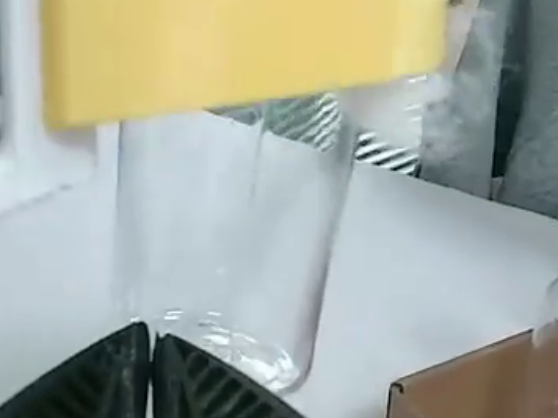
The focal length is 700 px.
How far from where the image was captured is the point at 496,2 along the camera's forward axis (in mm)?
539

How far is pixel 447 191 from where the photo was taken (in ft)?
1.862

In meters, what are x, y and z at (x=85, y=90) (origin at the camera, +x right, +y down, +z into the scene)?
(-0.021, -0.013, 0.076)

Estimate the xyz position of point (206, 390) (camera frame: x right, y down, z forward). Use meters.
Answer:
(-0.012, 0.030, 0.113)

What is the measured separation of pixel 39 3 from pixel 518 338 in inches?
10.42

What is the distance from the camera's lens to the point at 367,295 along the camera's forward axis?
427 millimetres

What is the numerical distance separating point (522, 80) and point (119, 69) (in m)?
0.509

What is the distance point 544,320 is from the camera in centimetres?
26.9

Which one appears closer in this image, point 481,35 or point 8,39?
point 8,39

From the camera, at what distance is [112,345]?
0.404ft

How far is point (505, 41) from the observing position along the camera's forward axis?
0.541 m

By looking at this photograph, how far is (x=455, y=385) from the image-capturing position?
0.938 ft

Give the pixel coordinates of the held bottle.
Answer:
(237, 251)

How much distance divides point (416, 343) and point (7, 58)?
1.097 feet

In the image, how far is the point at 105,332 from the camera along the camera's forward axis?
388 mm

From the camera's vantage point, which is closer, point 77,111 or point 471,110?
point 77,111

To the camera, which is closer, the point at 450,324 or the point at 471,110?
the point at 450,324

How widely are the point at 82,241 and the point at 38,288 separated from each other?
0.068 metres
